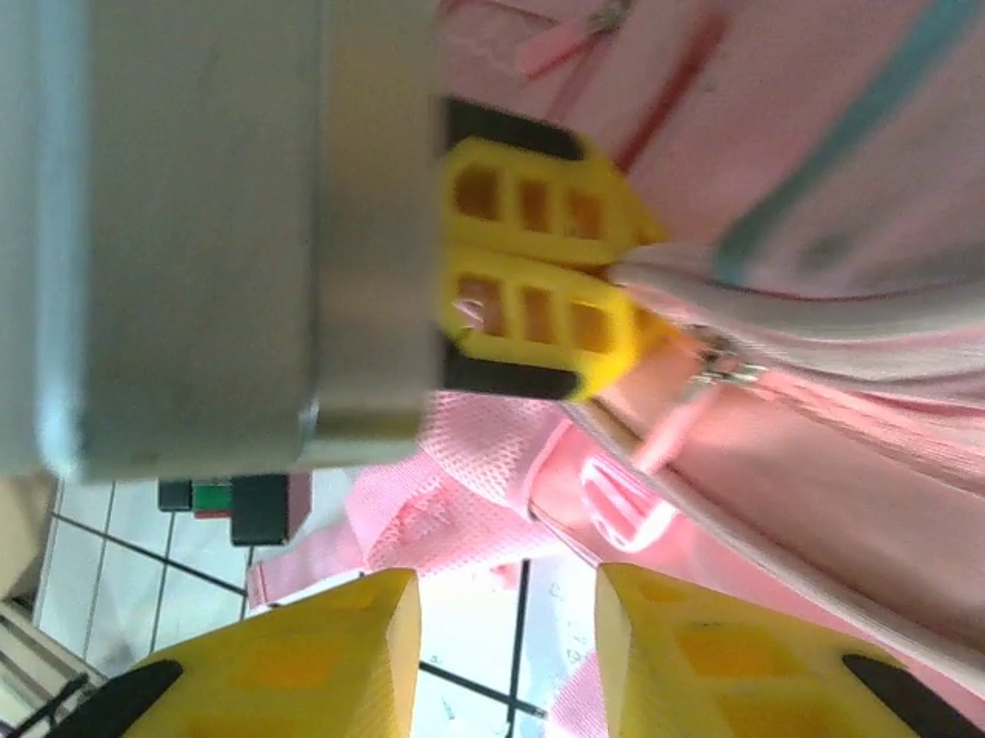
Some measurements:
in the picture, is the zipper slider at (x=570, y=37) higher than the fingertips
Yes
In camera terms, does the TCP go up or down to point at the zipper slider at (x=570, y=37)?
Up
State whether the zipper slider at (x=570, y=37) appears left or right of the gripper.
Right
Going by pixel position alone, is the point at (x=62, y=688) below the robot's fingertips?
Yes
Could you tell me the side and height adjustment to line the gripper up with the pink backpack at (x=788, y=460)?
Right 2.2 inches, up 0.2 inches
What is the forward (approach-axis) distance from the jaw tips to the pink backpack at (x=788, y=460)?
Approximately 1.1 inches
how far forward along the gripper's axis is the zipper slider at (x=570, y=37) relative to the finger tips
Approximately 6.7 inches
